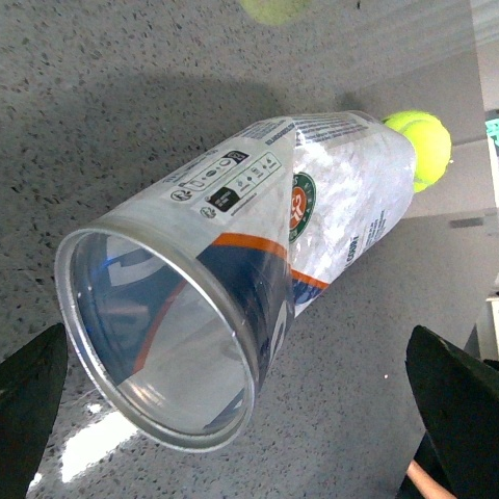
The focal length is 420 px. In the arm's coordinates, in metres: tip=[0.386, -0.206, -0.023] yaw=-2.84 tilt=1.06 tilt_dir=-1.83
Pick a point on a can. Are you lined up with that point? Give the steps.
Can: pixel (227, 218)
Where the gripper would land, going straight down: (231, 342)
Error right in the image ≈ 0.001 m
Error up in the image ≈ 0.034 m
Image right, in the arm's axes = (cos(yaw), sin(yaw)) = (cos(-2.84), sin(-2.84)) = (-0.955, -0.297)
Image up, in the arm's axes = (-sin(yaw), cos(yaw)) = (0.297, -0.955)
Move = error right × image right + error up × image up = 0.001 × (-0.955, -0.297) + 0.034 × (0.297, -0.955) = (0.009, -0.033) m
New position = tip + move = (0.386, -0.206) + (0.009, -0.033) = (0.395, -0.239) m
Length of the move = √(0.009² + (-0.033)²) = 0.034 m
Lined up (within 0.02 m)? 0.034 ≥ 0.02, so no
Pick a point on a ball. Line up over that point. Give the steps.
Ball: pixel (420, 127)
Where the gripper would land, going straight down: (231, 342)
Error right in the image ≈ 0.231 m
Error up in the image ≈ 0.181 m
Image right, in the arm's axes = (cos(yaw), sin(yaw)) = (cos(-2.84), sin(-2.84)) = (-0.955, -0.297)
Image up, in the arm's axes = (-sin(yaw), cos(yaw)) = (0.297, -0.955)
Move = error right × image right + error up × image up = 0.231 × (-0.955, -0.297) + 0.181 × (0.297, -0.955) = (-0.167, -0.241) m
New position = tip + move = (0.386, -0.206) + (-0.167, -0.241) = (0.219, -0.447) m
Length of the move = √((-0.167)² + (-0.241)²) = 0.293 m
Lined up to begin with (within 0.02 m)? 0.293 ≥ 0.02, so no
